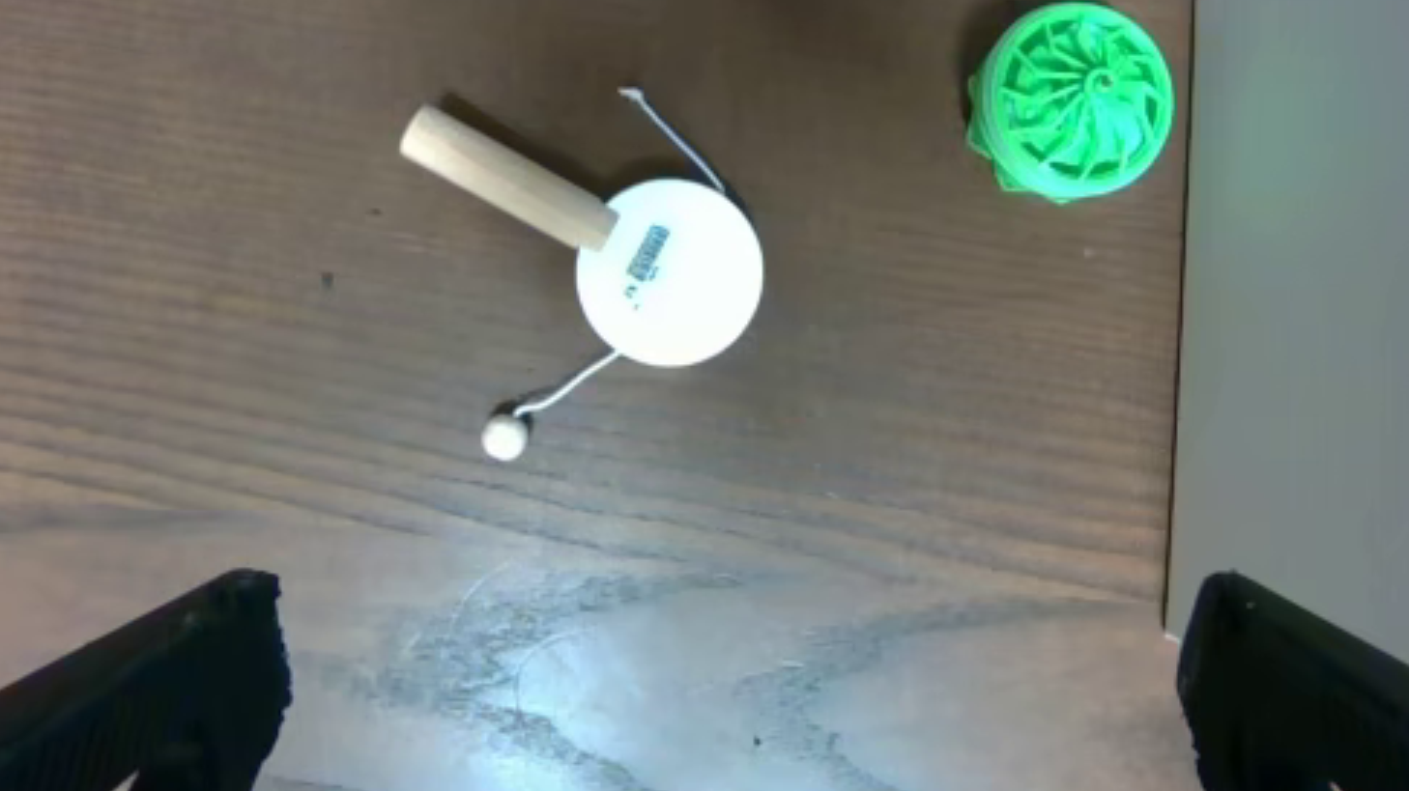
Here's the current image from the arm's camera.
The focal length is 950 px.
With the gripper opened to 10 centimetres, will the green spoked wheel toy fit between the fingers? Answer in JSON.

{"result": true}

